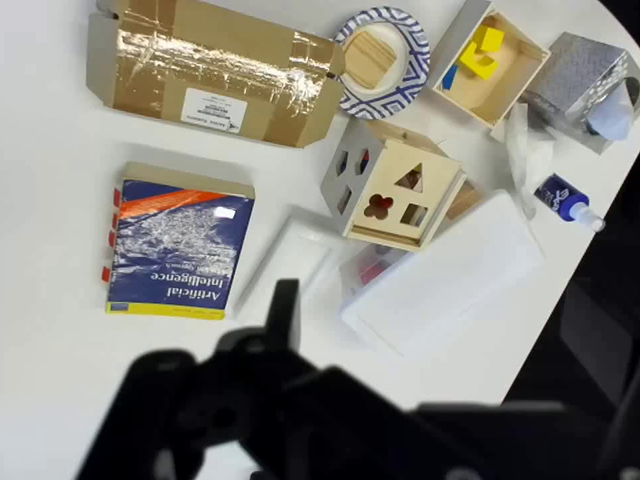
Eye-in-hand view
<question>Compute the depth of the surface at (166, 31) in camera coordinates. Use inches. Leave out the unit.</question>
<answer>22.4</answer>
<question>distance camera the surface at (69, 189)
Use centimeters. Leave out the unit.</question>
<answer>71.0</answer>
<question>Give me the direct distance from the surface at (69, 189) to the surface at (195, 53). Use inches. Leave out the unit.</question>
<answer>11.2</answer>
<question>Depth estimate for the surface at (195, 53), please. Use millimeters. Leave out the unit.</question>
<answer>593</answer>
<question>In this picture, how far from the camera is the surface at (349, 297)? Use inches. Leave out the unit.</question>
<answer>33.1</answer>
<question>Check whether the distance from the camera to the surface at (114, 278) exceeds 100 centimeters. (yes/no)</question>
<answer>no</answer>
